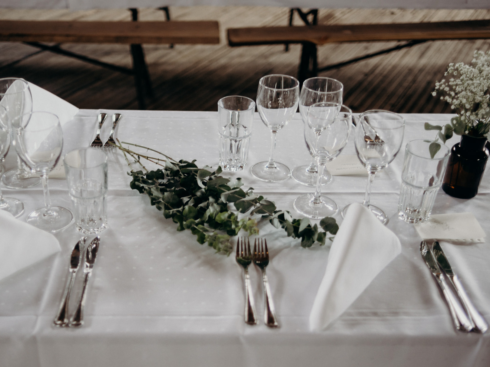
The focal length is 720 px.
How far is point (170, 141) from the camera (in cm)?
142.1
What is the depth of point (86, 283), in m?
1.018
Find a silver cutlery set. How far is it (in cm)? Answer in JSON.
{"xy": [448, 288], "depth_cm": 101.7}
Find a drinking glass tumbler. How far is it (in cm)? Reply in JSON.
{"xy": [87, 188], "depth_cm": 110.8}
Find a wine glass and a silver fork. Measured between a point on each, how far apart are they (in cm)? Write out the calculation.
Wine glass: at (41, 161), depth ≈ 110.1 cm
Silver fork: at (262, 265), depth ≈ 105.2 cm
Gap across the image ≈ 37.0 cm
Depth gap = 110.1 - 105.2 = 4.9 cm
Distance = √(gap across the image² + depth gap²) = √(37.0² + 4.9²) = 37.3 cm
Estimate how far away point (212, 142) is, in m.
1.427
